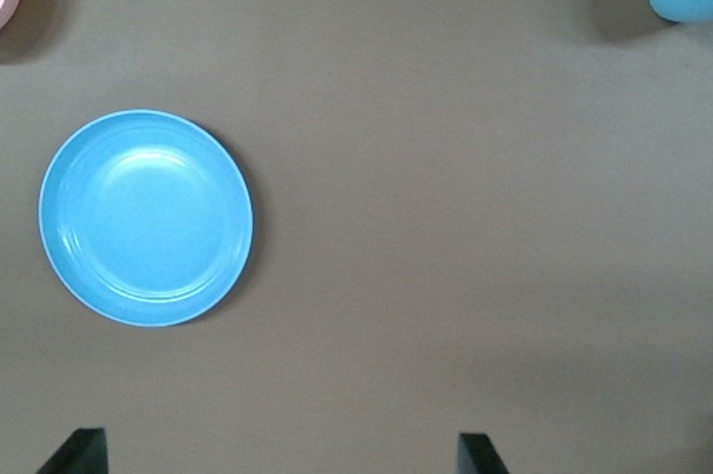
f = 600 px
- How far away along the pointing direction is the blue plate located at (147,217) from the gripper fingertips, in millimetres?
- About 402 mm, forward only.
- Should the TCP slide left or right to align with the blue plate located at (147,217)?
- Going by the photo, left.
